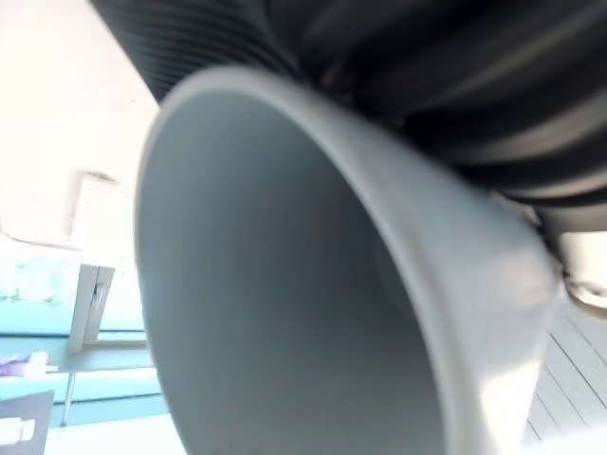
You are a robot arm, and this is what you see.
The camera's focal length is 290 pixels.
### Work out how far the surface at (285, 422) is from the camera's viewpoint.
Approximately 9.8 cm

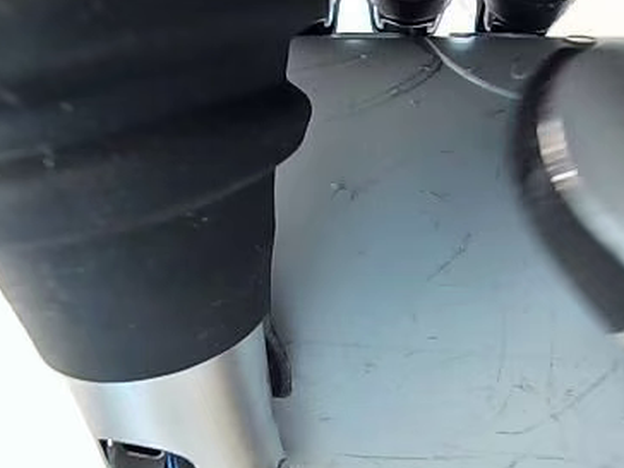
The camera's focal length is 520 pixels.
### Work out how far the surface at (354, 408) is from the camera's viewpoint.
Approximately 8.5 cm

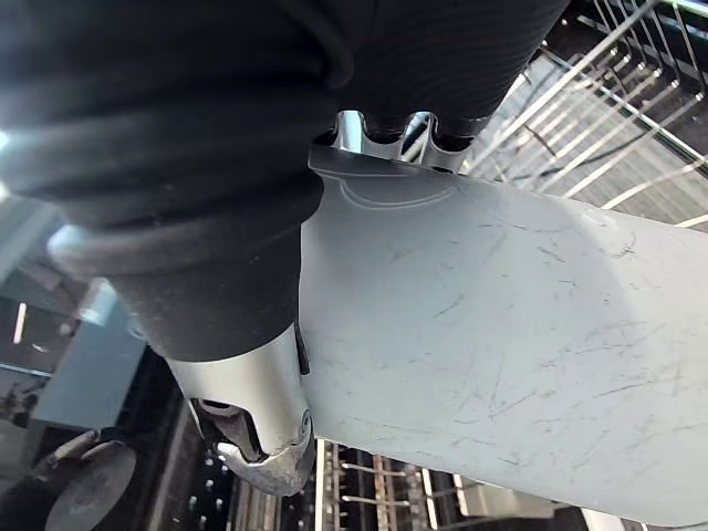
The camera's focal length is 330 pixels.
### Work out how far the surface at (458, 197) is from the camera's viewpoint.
Approximately 8.8 cm

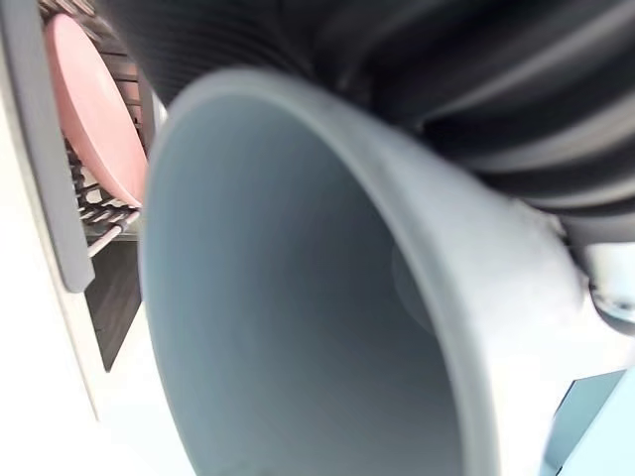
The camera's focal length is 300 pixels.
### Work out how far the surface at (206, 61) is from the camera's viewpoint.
Approximately 6.7 cm

